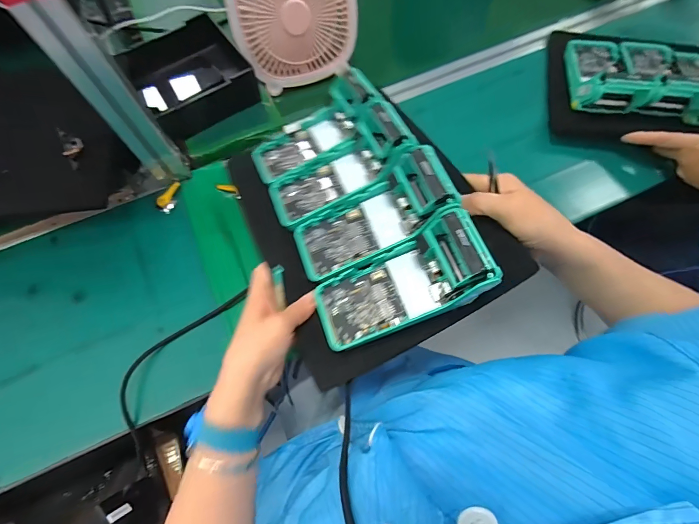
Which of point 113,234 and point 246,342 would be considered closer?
point 246,342

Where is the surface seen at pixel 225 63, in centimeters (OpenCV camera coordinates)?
(-22.1, -35.4, 61.9)

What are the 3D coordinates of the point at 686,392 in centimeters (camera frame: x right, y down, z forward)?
(18.1, 7.0, 18.6)

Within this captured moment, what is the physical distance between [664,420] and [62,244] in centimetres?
65.0

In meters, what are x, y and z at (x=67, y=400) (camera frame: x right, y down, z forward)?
(-0.321, 0.157, 0.394)

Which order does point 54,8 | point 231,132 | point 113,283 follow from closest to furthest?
1. point 54,8
2. point 113,283
3. point 231,132

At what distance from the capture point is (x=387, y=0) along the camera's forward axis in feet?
5.27

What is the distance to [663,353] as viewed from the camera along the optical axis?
213 mm

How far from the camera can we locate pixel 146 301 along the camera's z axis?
17.23 inches

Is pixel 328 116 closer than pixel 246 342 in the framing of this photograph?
No

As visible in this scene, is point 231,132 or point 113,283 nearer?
point 113,283

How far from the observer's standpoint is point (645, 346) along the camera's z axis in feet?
0.74

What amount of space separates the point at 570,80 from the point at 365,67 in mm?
1518

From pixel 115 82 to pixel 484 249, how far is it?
414 mm

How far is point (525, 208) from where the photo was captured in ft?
1.07

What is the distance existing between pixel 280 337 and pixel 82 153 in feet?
1.15

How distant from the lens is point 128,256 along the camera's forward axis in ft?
1.53

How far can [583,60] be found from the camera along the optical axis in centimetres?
56.7

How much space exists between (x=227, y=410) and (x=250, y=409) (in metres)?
0.02

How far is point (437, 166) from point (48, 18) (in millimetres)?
369

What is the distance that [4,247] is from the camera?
476 millimetres

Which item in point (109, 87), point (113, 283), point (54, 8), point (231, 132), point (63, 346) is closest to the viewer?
point (54, 8)

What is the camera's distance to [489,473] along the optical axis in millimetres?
206
